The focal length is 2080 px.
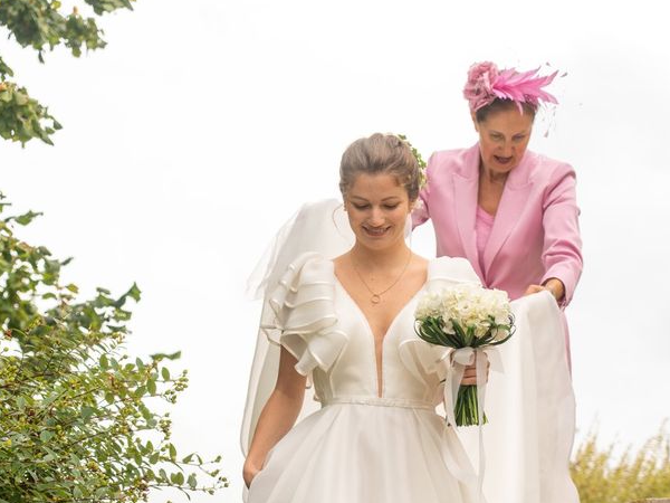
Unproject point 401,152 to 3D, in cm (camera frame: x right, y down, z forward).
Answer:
(25, -37, 788)

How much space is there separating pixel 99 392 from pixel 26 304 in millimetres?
4539

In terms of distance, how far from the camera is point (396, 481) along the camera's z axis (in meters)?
7.56

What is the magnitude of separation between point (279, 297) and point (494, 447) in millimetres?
1041

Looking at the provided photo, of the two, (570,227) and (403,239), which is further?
(570,227)

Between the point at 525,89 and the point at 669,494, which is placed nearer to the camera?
the point at 525,89

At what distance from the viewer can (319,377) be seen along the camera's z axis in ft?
26.3

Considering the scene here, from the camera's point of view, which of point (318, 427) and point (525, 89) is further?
point (525, 89)

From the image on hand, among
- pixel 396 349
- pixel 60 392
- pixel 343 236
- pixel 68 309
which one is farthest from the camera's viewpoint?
pixel 68 309

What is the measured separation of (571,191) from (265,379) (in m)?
2.16

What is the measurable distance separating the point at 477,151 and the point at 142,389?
2.15 metres

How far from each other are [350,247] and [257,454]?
1.36 meters

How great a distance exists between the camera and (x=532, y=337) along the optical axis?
8660mm

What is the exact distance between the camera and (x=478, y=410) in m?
7.62

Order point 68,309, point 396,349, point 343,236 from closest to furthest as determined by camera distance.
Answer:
point 396,349 → point 343,236 → point 68,309

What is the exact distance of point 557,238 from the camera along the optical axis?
10.0 metres

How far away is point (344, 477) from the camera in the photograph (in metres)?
7.55

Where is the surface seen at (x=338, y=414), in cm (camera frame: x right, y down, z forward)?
(1, 61, 781)

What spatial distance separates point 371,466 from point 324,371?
48cm

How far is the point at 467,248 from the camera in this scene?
33.7ft

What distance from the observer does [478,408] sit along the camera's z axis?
299 inches

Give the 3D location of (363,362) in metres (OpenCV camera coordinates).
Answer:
(0.11, 0.42, 7.81)

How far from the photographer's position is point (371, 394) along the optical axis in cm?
779
